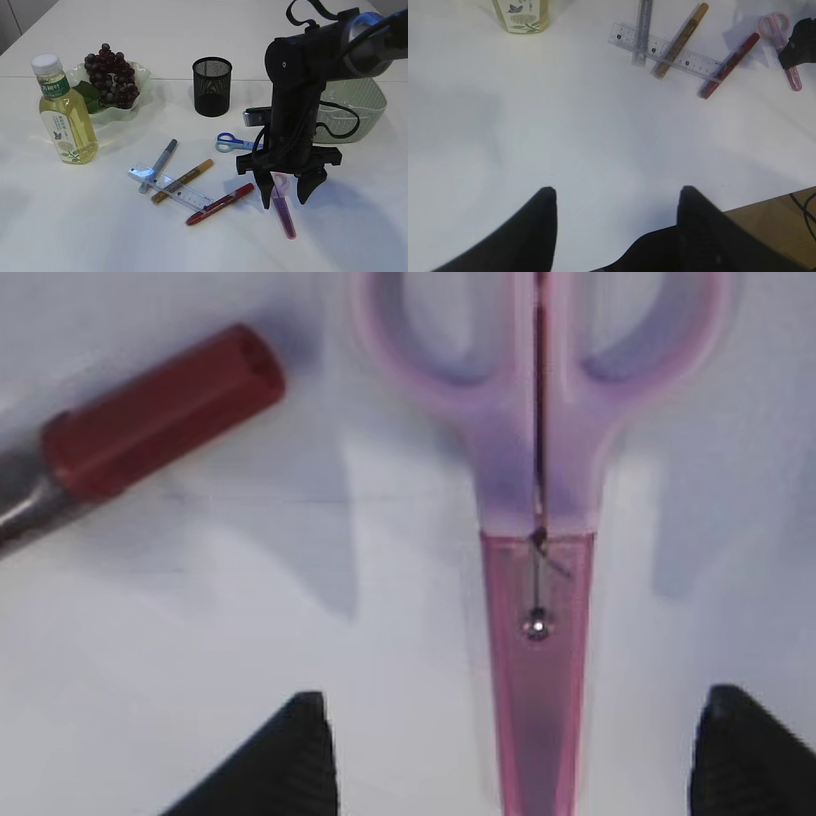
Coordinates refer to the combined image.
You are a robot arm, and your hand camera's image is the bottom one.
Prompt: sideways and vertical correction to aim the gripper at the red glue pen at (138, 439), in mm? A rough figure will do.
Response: Shift it 52 millimeters left and 36 millimeters up.

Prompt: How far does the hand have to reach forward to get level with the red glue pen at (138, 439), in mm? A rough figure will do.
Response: Roughly 16 millimeters ahead of the tips.

